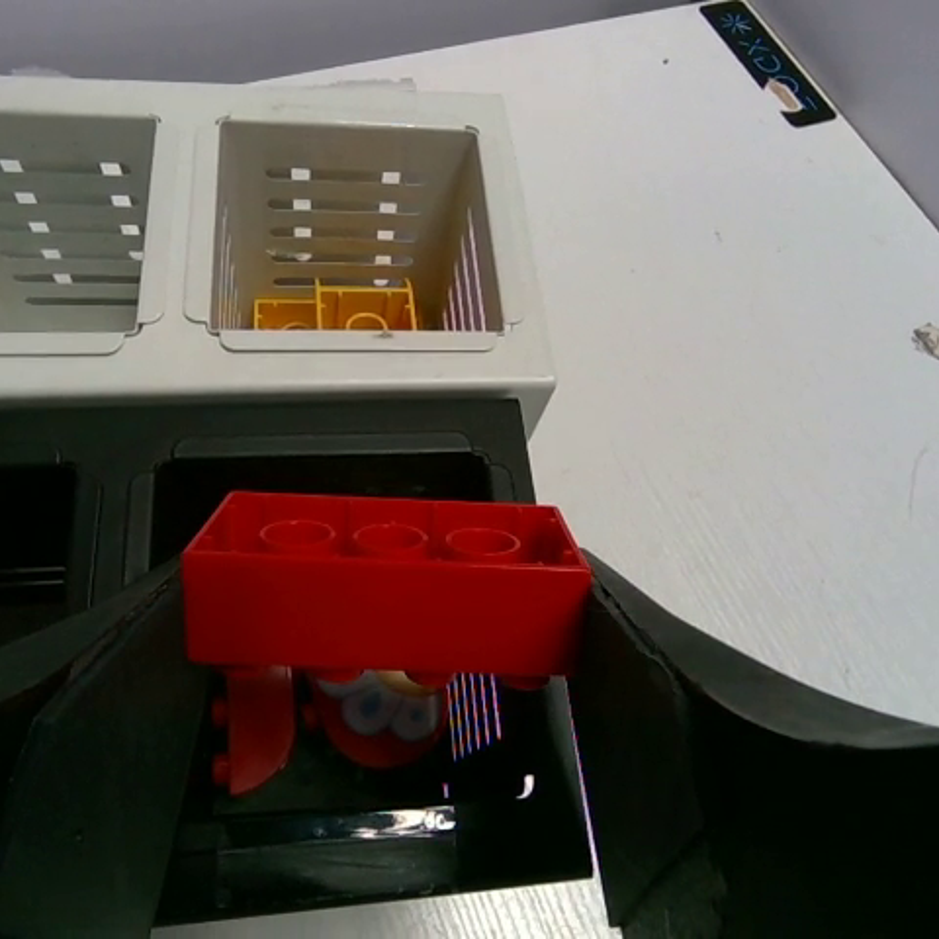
Would the horizontal pixel coordinate of the centre be larger than that of the black container seen at (120, 529)?
yes
If the black container seen at (120, 529) were shoved to the left across the picture, would it head toward the edge or the middle?
the edge
